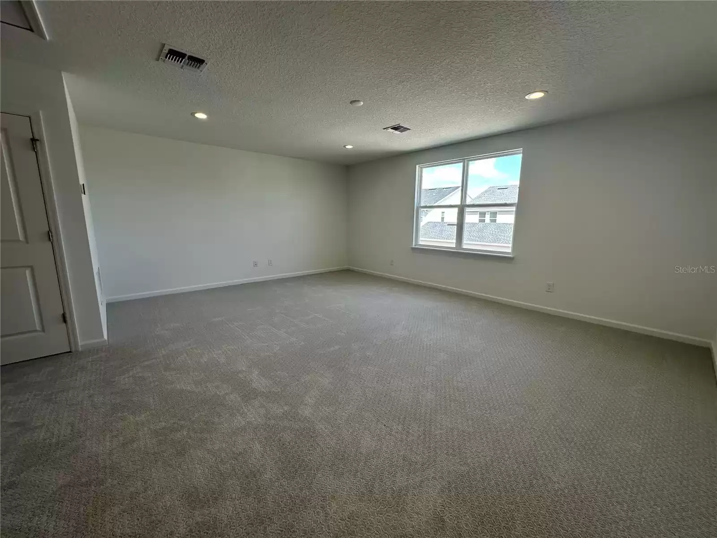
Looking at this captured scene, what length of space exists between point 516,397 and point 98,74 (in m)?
4.18

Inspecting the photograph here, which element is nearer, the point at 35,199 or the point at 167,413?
the point at 167,413

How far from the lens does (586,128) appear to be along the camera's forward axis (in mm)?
3250

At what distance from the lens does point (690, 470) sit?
1396 millimetres

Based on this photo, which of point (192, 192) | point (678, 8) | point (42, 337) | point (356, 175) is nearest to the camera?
point (678, 8)

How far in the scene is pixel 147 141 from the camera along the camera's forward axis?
413cm

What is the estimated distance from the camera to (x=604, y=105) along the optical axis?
2.87 metres

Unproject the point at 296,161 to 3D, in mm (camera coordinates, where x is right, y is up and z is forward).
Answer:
(-1265, 2187, 5676)

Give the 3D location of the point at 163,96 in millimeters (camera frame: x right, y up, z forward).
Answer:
(-1922, 1701, 2742)

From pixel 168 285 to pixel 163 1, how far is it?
4050mm

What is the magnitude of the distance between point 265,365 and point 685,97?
4.67 meters

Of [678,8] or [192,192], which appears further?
[192,192]

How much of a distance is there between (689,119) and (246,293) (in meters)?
5.71

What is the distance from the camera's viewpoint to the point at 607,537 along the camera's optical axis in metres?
1.09

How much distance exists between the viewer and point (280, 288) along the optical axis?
194 inches

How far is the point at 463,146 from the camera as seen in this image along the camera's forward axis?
14.3ft

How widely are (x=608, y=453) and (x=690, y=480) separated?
0.98 feet

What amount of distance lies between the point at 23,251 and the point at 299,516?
9.97 feet

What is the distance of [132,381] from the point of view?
214 centimetres

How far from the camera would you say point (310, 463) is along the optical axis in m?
1.43

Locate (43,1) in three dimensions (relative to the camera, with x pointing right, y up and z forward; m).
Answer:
(-1.73, 1.47, 1.53)

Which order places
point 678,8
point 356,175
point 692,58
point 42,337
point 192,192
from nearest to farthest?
1. point 678,8
2. point 692,58
3. point 42,337
4. point 192,192
5. point 356,175

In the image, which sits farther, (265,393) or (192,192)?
(192,192)
